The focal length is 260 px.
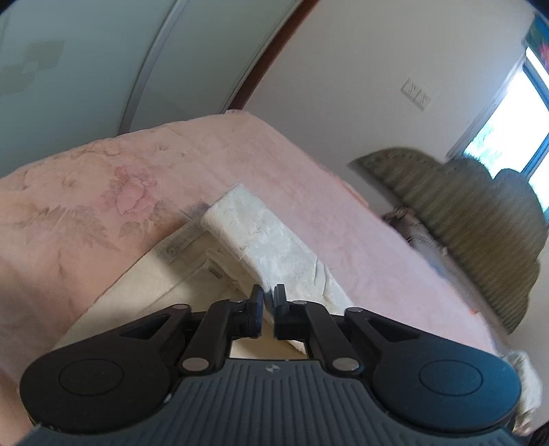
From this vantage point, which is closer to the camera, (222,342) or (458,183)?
(222,342)

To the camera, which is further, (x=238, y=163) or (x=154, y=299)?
(x=238, y=163)

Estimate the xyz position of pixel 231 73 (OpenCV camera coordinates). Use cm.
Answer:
(-20.4, -78.7, 110.2)

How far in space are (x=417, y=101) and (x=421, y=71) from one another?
0.617 ft

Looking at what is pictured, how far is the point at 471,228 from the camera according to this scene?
1283mm

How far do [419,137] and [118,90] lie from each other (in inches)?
56.84

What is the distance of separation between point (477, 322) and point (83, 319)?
1.162 metres

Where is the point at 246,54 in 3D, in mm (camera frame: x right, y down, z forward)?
(-128, -879, 1059)

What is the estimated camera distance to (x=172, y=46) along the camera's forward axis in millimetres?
612

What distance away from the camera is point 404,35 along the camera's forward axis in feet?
3.188

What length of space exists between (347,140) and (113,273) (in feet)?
4.689

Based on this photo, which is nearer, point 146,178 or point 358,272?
point 146,178

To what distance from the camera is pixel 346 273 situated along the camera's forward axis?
15.73 inches

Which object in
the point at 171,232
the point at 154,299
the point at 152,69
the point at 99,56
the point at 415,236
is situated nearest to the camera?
the point at 154,299

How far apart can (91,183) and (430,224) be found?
164.4 centimetres

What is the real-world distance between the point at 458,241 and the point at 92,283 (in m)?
1.803

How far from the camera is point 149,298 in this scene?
0.184 meters

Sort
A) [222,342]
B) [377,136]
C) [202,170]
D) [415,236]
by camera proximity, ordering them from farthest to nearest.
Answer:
[377,136] → [415,236] → [202,170] → [222,342]

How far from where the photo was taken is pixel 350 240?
49.2 centimetres

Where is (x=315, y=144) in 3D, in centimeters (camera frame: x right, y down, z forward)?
(25.7, -50.5, 144.5)

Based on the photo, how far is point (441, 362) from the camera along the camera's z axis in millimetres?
54

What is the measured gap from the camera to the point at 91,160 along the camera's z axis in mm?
224

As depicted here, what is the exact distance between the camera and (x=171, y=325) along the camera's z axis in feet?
0.265
